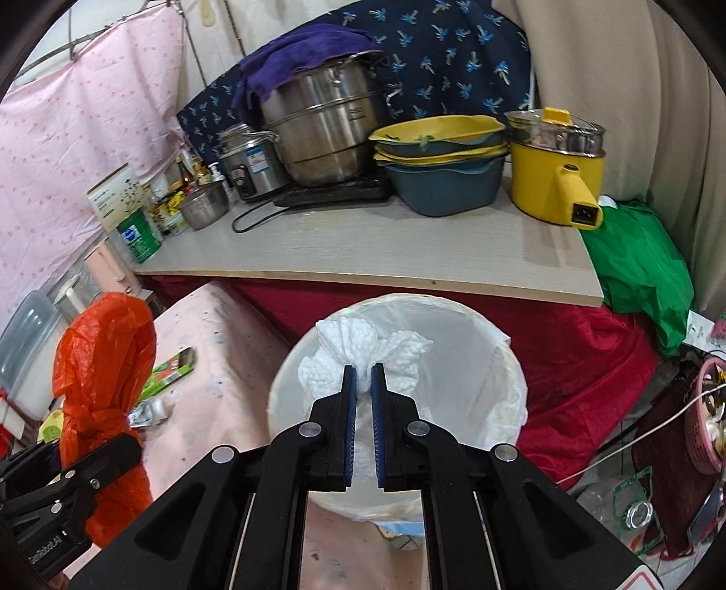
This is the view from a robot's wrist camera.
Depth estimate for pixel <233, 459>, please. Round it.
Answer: 6 centimeters
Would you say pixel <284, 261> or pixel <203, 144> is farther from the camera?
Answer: Pixel <203, 144>
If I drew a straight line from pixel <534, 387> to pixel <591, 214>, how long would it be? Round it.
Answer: 42 centimeters
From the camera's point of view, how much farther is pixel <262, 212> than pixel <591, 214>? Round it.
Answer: 48 centimeters
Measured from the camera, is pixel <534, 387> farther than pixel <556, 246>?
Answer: Yep
